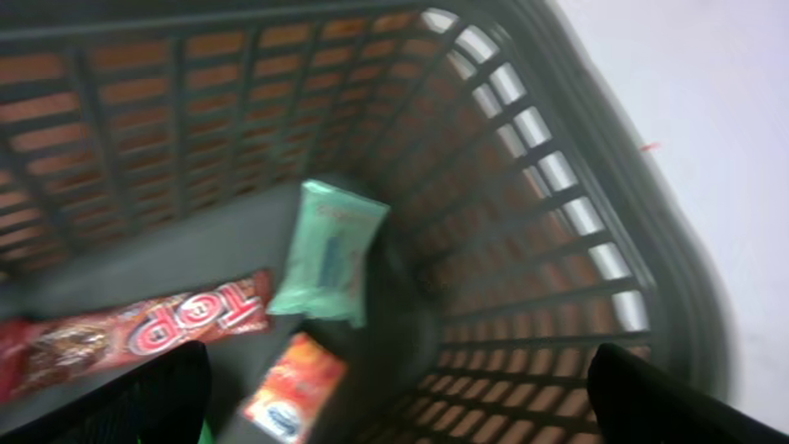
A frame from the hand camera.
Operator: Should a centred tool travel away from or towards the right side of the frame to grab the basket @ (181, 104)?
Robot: away from
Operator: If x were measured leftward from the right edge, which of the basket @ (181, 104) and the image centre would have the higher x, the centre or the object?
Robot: the object
